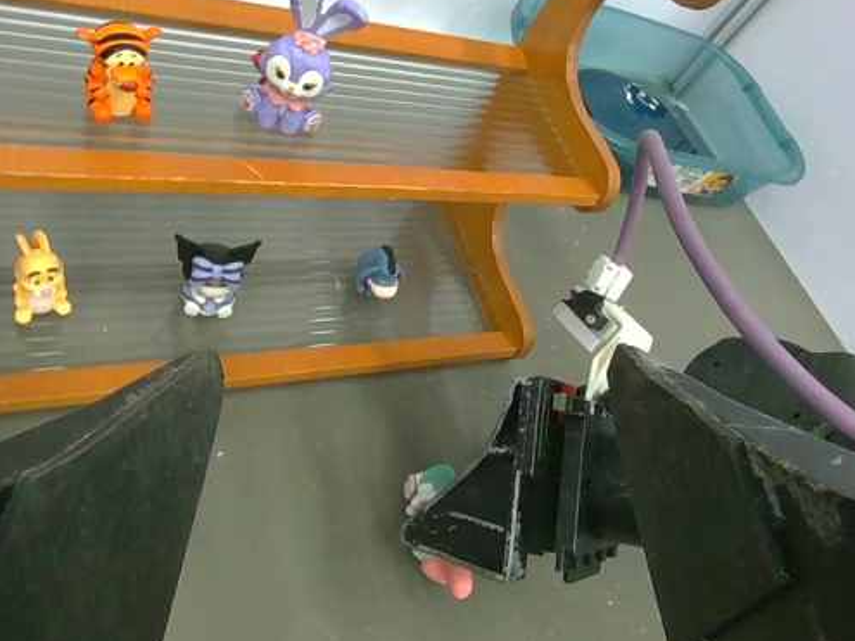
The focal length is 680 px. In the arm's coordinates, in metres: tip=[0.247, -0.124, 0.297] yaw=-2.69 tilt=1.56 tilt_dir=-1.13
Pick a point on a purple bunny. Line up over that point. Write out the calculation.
Purple bunny: at (292, 64)
Going straight down, the gripper lands at: (202, 627)
Gap right in the image ≈ -0.032 m (measured in the arm's xy plane; from this camera angle, the point appears right of the landing spot)
Gap up in the image ≈ 0.208 m
Image right, in the arm's axes = (cos(yaw), sin(yaw)) = (cos(-2.69), sin(-2.69)) = (-0.900, -0.436)
Image up, in the arm's axes = (-sin(yaw), cos(yaw)) = (0.436, -0.900)
Move = gap right × image right + gap up × image up = -0.032 × (-0.900, -0.436) + 0.208 × (0.436, -0.900) = (0.119, -0.173) m
Goal = tip + move = (0.247, -0.124) + (0.119, -0.173) = (0.366, -0.297) m
Distance to move = √(0.119² + (-0.173)²) = 0.210 m
Lined up to begin with (within 0.02 m)? 0.210 ≥ 0.02, so no
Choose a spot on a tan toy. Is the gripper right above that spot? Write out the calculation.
Tan toy: at (40, 272)
Going straight down, the gripper lands at: (202, 627)
Gap right in the image ≈ -0.128 m
Gap up in the image ≈ 0.152 m
Image right, in the arm's axes = (cos(yaw), sin(yaw)) = (cos(-2.69), sin(-2.69)) = (-0.900, -0.436)
Image up, in the arm's axes = (-sin(yaw), cos(yaw)) = (0.436, -0.900)
Move = gap right × image right + gap up × image up = -0.128 × (-0.900, -0.436) + 0.152 × (0.436, -0.900) = (0.181, -0.081) m
Goal = tip + move = (0.247, -0.124) + (0.181, -0.081) = (0.428, -0.205) m
Distance to move = √(0.181² + (-0.081)²) = 0.198 m
Lined up (within 0.02 m)? 0.198 ≥ 0.02, so no
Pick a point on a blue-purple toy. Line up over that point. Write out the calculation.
Blue-purple toy: at (377, 268)
Going straight down, the gripper lands at: (202, 627)
Gap right in the image ≈ 0.068 m
Gap up in the image ≈ 0.225 m
Image right, in the arm's axes = (cos(yaw), sin(yaw)) = (cos(-2.69), sin(-2.69)) = (-0.900, -0.436)
Image up, in the arm's axes = (-sin(yaw), cos(yaw)) = (0.436, -0.900)
Move = gap right × image right + gap up × image up = 0.068 × (-0.900, -0.436) + 0.225 × (0.436, -0.900) = (0.037, -0.232) m
Goal = tip + move = (0.247, -0.124) + (0.037, -0.232) = (0.284, -0.356) m
Distance to move = √(0.037² + (-0.232)²) = 0.235 m
Lined up to begin with (within 0.02 m)? 0.235 ≥ 0.02, so no
